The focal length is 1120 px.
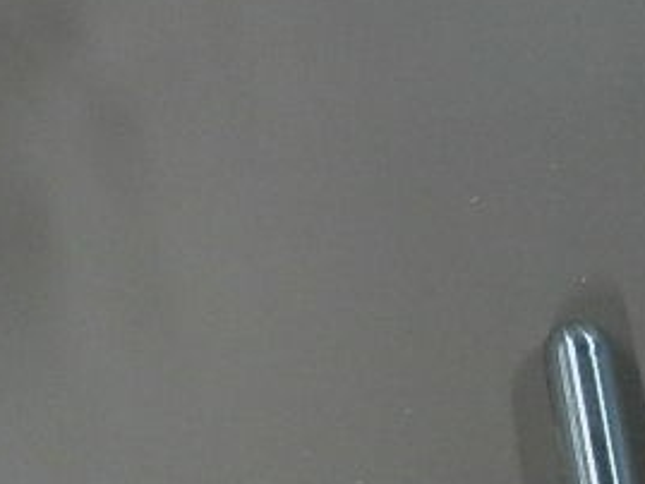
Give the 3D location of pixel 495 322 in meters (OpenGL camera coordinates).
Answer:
(0.062, -0.029, -0.401)

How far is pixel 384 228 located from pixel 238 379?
76mm

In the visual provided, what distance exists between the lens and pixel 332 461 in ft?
1.291

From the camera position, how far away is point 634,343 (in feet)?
1.316

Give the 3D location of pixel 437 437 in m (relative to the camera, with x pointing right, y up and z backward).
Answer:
(0.041, -0.069, -0.395)

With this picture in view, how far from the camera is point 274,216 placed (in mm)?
406

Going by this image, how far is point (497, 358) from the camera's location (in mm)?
400

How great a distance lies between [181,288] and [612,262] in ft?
0.513

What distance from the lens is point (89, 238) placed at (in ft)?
1.325

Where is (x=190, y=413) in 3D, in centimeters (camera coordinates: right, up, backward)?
(-4.7, -6.1, -39.5)

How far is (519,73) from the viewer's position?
0.415 m

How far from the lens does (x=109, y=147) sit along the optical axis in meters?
0.409

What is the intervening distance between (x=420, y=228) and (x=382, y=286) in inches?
1.00

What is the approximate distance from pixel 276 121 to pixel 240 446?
119mm

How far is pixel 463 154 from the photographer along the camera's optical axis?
0.410m

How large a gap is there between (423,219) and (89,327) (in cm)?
12.6

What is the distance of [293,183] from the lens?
1.337ft

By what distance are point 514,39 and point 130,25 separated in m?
0.143
